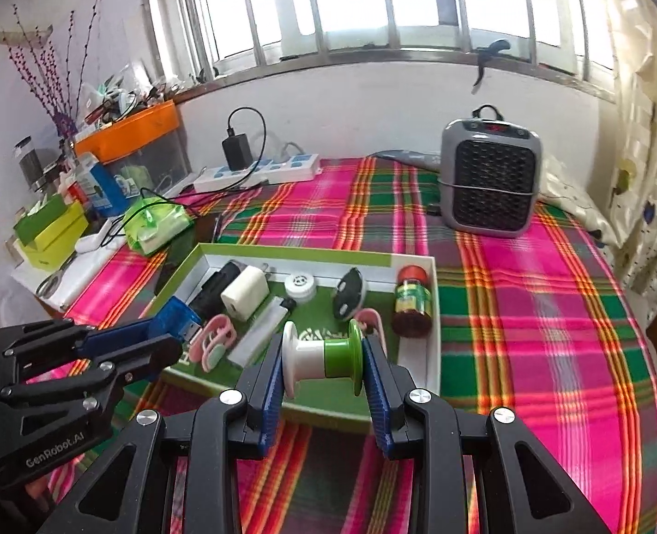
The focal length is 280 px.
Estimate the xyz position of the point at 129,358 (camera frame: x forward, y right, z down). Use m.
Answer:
(0.114, -0.102, 0.047)

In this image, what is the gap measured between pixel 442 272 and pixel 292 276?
147 millimetres

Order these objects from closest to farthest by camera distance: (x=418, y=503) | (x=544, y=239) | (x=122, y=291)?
(x=418, y=503), (x=544, y=239), (x=122, y=291)

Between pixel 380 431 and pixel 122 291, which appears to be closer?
pixel 380 431

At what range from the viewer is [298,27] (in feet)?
1.494

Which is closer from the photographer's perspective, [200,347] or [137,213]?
[200,347]

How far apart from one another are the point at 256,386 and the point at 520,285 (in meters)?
0.265

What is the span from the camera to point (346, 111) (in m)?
0.502

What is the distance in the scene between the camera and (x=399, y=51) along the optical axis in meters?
0.399

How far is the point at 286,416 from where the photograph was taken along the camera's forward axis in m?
0.166

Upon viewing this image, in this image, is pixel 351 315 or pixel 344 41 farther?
pixel 344 41

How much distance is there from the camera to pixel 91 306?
304mm

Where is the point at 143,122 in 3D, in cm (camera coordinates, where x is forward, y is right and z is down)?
(45.5, -39.4, -31.3)

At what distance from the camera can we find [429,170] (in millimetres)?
460

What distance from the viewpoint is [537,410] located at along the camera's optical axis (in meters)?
0.146

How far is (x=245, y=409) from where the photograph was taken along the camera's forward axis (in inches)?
2.94

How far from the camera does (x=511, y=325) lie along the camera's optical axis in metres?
0.206

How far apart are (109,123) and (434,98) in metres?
0.664

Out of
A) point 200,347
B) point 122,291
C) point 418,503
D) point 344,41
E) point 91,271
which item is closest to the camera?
point 418,503

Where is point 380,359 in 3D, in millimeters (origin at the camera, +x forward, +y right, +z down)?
(98, 19, 33)

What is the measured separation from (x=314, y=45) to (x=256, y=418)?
653mm

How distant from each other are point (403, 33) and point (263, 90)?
319 millimetres

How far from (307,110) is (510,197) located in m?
0.434
